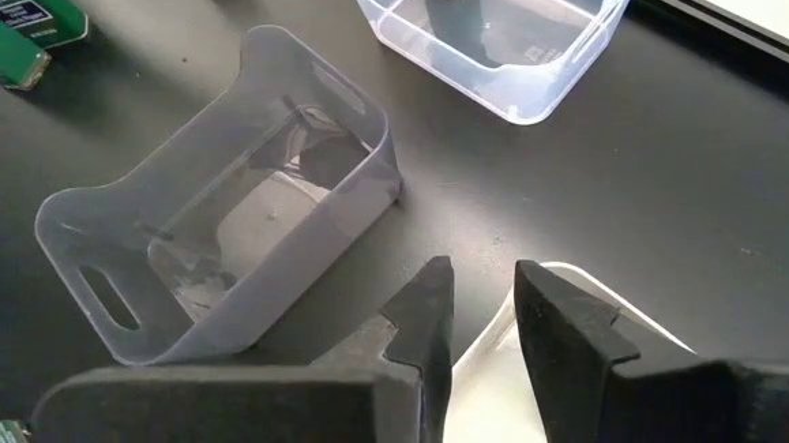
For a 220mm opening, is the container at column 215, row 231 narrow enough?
yes

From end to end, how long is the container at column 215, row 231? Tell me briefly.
The longest side of the container at column 215, row 231 is approximately 201mm.

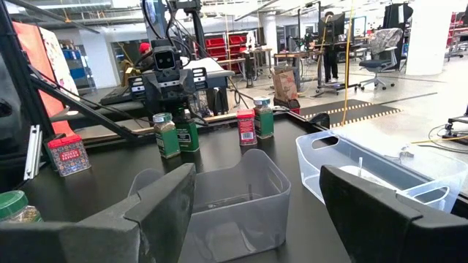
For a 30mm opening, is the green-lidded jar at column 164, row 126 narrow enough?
no

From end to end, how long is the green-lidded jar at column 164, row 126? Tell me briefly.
The longest side of the green-lidded jar at column 164, row 126 is approximately 115mm.

